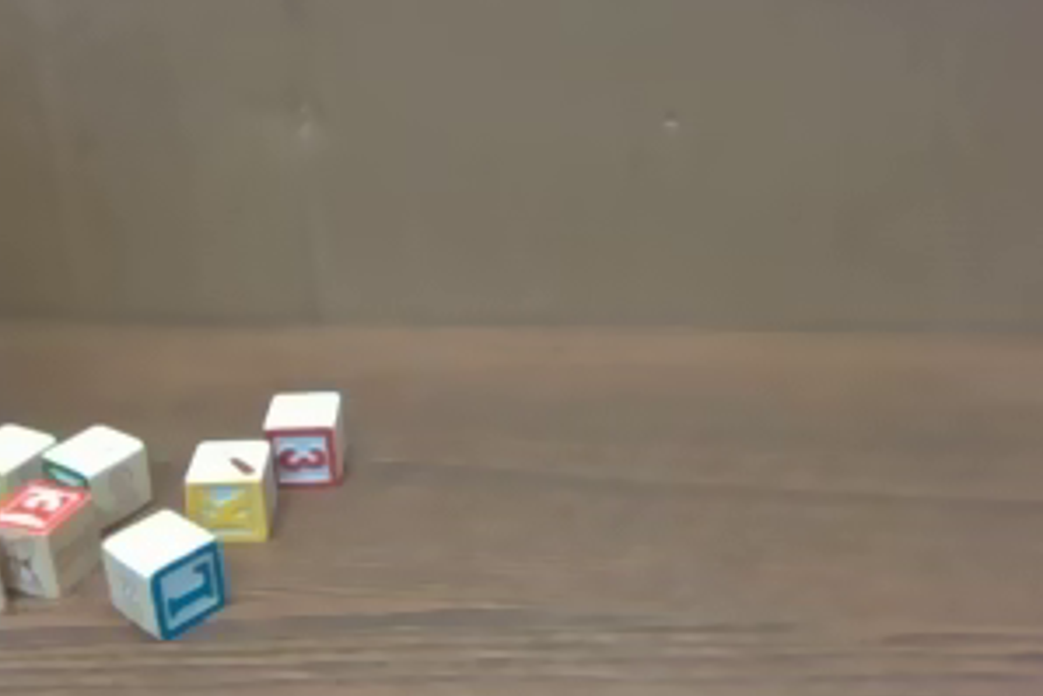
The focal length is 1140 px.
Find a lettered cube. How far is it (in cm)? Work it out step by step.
Pixel: (47, 515)
Edge pixels: (33, 486), (64, 593)
Span in the image = √((64 − 33)² + (593 − 486)²) = 111 px
True span ≈ 4.3 cm
Distance from the camera = focal length × true span / span in the image = 1140 × 4.3 / 111 = 44.2 cm
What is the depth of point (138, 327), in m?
0.662
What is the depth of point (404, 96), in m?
0.587
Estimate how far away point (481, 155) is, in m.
0.595
